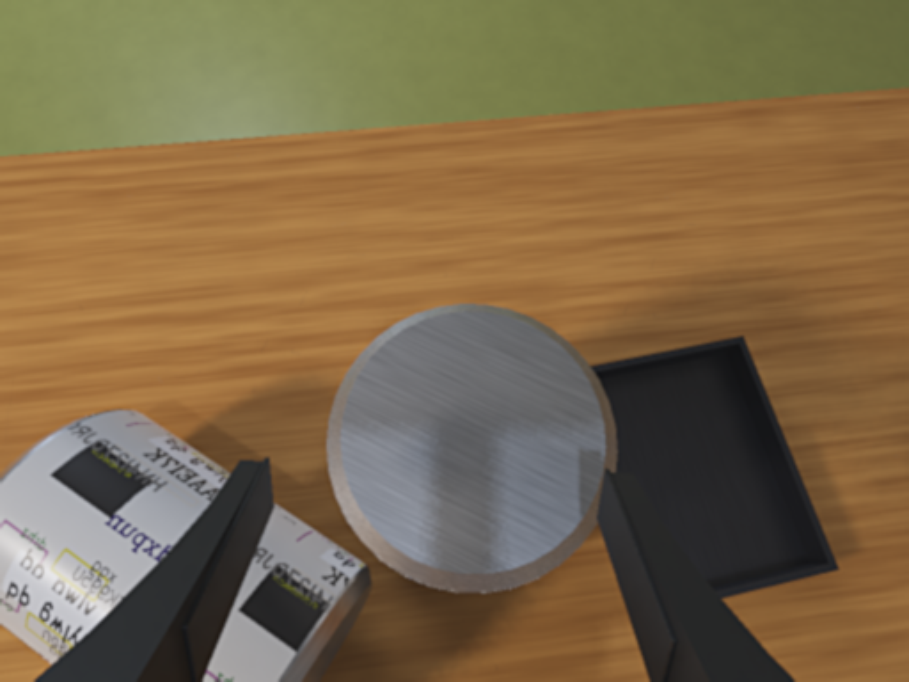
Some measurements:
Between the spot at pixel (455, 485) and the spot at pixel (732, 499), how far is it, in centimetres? 16.0 cm.
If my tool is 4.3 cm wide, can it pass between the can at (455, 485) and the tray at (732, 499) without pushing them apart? No.
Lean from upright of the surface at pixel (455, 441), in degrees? 90 deg.
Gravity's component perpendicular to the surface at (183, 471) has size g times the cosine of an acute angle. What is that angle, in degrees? 57 deg.
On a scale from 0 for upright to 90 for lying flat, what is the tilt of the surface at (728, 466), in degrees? 90 deg.
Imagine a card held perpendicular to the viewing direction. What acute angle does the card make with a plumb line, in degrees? 69 deg.
